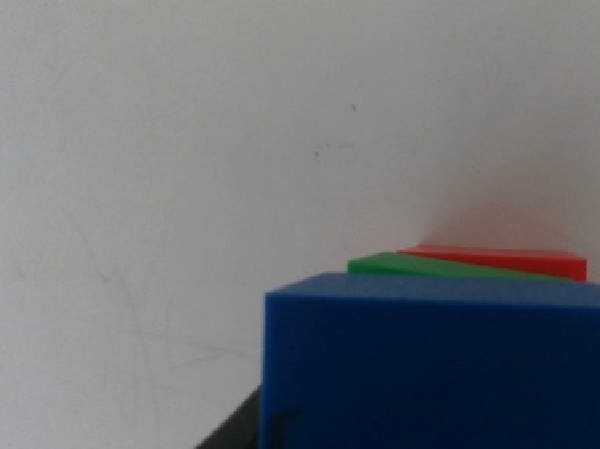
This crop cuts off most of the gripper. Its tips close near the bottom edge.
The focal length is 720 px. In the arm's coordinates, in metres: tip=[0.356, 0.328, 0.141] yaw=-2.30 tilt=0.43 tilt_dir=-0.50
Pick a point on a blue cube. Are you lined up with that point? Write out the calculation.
Blue cube: at (472, 398)
Spot straight below the gripper: (448, 444)
Error right in the image ≈ 0.006 m
Error up in the image ≈ 0.010 m
Image right, in the arm's axes = (cos(yaw), sin(yaw)) = (cos(-2.30), sin(-2.30)) = (-0.666, -0.746)
Image up, in the arm's axes = (-sin(yaw), cos(yaw)) = (0.746, -0.666)
Move = error right × image right + error up × image up = 0.006 × (-0.666, -0.746) + 0.010 × (0.746, -0.666) = (0.003, -0.011) m
New position = tip + move = (0.356, 0.328) + (0.003, -0.011) = (0.359, 0.317) m
Distance to move = √(0.003² + (-0.011)²) = 0.011 m
Lined up (within 0.02 m)? 0.011 < 0.02, so yes
